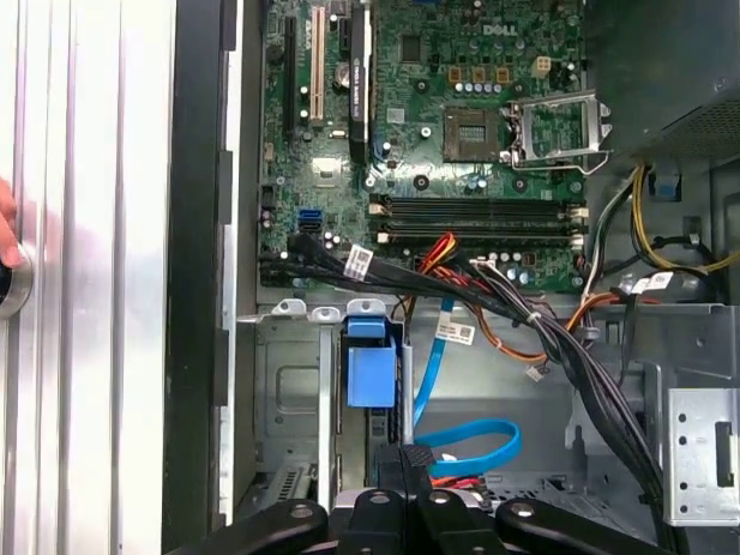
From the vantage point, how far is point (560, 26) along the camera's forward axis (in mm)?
368

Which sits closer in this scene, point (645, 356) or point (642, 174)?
point (645, 356)

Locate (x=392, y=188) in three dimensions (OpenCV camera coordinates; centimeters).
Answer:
(1.7, -6.6, 35.7)

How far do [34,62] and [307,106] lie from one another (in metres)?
0.223

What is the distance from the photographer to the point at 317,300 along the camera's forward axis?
360 millimetres

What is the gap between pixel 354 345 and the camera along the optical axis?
0.695ft

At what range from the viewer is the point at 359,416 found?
213 mm

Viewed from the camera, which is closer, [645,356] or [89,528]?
[645,356]

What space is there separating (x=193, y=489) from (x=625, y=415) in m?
0.219

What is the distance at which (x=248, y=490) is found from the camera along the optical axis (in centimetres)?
31.4

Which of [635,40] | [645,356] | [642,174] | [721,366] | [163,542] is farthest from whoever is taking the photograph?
[642,174]

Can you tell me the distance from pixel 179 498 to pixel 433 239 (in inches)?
8.74

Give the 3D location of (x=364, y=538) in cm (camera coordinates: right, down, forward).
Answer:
(-0.1, 5.2, 9.4)

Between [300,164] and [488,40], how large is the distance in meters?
0.174

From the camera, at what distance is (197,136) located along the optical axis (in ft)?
0.646

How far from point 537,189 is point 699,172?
133 millimetres

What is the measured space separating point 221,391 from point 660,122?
28.6cm

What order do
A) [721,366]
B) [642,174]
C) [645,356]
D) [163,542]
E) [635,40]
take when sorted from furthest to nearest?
1. [642,174]
2. [635,40]
3. [645,356]
4. [721,366]
5. [163,542]

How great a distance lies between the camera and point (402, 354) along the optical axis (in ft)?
0.728

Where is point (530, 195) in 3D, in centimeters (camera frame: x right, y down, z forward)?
(12.1, -6.2, 35.9)

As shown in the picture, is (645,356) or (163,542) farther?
(645,356)

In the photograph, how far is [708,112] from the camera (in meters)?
0.256

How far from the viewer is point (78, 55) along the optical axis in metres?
0.374
